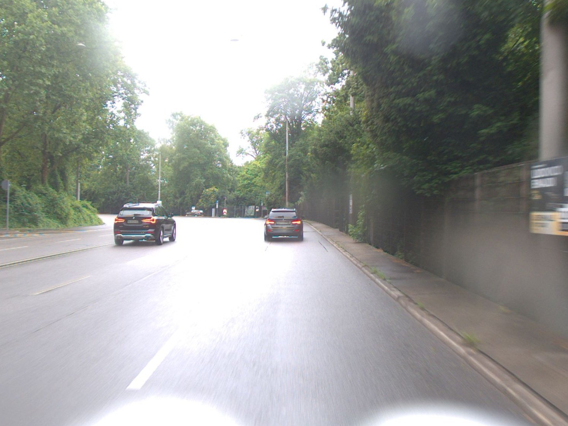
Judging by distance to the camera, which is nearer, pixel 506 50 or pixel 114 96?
pixel 506 50

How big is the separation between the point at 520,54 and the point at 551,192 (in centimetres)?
573

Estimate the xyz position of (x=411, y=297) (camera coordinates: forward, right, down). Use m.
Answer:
(9.76, 2.05, 1.29)

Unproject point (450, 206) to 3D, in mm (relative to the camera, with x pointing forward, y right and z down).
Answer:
(11937, 3269, -114)

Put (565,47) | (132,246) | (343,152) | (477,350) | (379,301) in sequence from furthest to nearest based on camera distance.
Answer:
1. (343,152)
2. (132,246)
3. (379,301)
4. (565,47)
5. (477,350)

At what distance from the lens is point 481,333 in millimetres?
6613

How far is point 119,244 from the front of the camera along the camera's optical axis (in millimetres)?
24712

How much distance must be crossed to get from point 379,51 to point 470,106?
1.94m

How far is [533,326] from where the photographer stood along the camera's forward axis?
277 inches

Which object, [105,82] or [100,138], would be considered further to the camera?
[100,138]

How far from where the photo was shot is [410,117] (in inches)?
448

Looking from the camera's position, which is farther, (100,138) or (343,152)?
(100,138)

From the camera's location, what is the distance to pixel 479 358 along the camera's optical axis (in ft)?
19.7

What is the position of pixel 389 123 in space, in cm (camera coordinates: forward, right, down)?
(1180, 204, -166)

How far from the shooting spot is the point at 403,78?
10767mm

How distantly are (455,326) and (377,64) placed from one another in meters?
6.00

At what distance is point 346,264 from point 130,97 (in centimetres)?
4684

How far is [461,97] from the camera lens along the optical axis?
36.8 ft

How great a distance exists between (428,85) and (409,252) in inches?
234

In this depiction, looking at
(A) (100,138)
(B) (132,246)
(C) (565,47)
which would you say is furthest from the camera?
(A) (100,138)

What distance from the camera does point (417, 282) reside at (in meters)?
11.2

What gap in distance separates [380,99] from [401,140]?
1032 mm

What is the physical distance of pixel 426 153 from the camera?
485 inches
